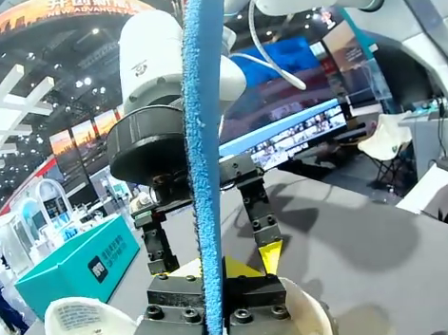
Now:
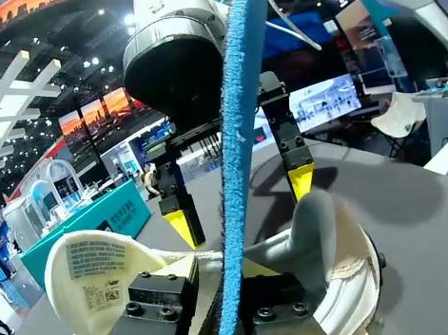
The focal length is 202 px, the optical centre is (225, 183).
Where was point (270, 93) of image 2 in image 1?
[245, 175]
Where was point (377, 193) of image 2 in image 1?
[354, 238]
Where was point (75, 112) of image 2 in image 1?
[66, 131]
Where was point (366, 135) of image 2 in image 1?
[354, 156]
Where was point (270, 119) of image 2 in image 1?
[245, 199]
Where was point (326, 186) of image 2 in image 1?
[307, 229]
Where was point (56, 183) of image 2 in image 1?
[46, 203]
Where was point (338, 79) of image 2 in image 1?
[324, 103]
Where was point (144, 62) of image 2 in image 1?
[126, 159]
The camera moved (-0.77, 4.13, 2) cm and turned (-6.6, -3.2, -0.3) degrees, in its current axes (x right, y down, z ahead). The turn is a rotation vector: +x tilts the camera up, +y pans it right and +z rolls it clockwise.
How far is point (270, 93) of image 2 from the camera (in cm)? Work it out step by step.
Match in image 1: (245, 175)
Lens distortion: too large to triangulate
Depth ≈ 13.5 cm
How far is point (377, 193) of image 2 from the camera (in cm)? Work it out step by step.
Match in image 1: (354, 238)
Lens distortion: too large to triangulate
Depth ≈ 23.0 cm
